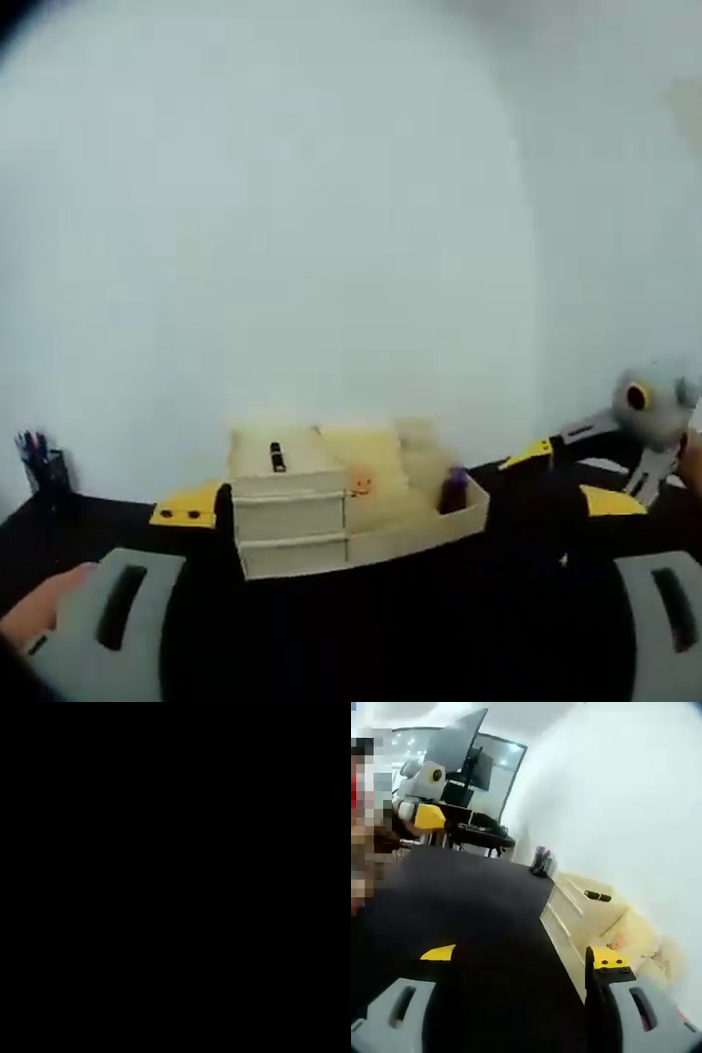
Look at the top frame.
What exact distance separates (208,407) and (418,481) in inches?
14.21

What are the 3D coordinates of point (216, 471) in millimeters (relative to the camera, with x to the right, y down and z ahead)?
(-235, 200, 469)

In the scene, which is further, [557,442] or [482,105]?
[482,105]

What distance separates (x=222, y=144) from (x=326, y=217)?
0.849 ft

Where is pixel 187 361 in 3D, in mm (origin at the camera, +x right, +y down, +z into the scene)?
(-264, 17, 455)

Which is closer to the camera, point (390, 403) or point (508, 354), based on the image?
point (390, 403)

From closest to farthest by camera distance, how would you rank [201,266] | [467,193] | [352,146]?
1. [201,266]
2. [352,146]
3. [467,193]

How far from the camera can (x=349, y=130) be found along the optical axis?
526 millimetres

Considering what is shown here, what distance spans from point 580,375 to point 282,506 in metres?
0.677

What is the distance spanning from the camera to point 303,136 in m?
0.497

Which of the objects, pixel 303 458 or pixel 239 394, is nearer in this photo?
pixel 303 458

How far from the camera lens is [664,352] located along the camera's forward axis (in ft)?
1.229

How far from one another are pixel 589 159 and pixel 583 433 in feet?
2.314

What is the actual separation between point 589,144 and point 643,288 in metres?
0.396

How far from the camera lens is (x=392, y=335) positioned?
1.863ft

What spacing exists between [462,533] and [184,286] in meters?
0.564

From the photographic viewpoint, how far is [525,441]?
27.67 inches

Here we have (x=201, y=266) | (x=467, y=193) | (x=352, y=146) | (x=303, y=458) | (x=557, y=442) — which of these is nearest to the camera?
(x=557, y=442)

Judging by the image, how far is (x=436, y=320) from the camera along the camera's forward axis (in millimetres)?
598

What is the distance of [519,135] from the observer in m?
0.675

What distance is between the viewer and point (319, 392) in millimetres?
527

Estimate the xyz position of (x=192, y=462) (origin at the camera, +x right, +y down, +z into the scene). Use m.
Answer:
(-0.274, 0.185, 0.458)

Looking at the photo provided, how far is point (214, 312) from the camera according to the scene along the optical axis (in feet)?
1.532
